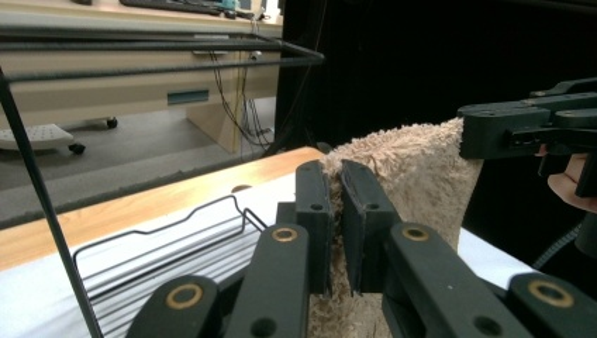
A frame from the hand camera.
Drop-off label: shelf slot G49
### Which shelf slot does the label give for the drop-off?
Slot G49

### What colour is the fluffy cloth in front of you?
Beige

### Need depth of pixel (x=365, y=119) from the camera.
Approximately 60.0in

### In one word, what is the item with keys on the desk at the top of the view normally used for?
Typing

### Based on this photo, what's the distance between the towel at (x=416, y=169) and pixel (x=64, y=175)?
Approximately 67.3in

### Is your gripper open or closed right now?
Closed, pinching the cloth

